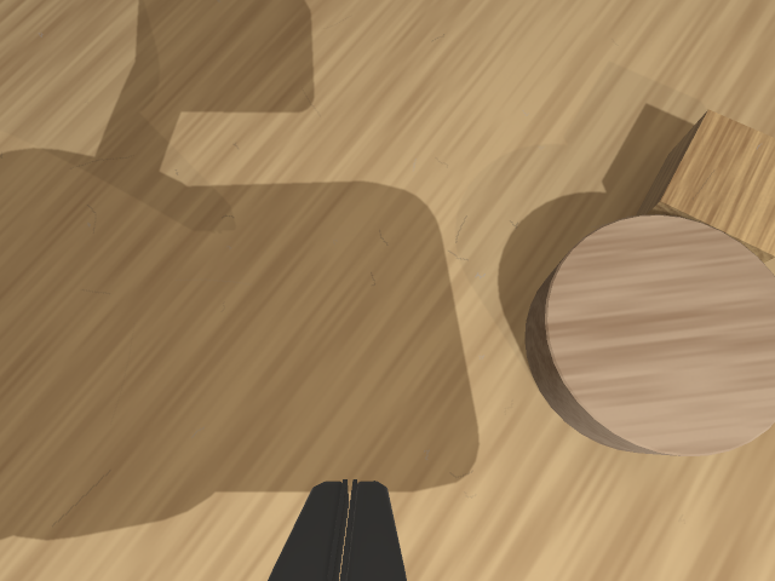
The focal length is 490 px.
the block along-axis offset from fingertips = 6 cm
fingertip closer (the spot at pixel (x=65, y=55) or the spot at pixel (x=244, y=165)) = the spot at pixel (x=244, y=165)
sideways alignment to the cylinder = 7 cm right
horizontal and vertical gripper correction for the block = 9 cm right; 4 cm up
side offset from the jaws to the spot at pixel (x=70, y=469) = 8 cm left
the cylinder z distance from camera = 12 cm
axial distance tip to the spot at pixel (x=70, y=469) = 4 cm
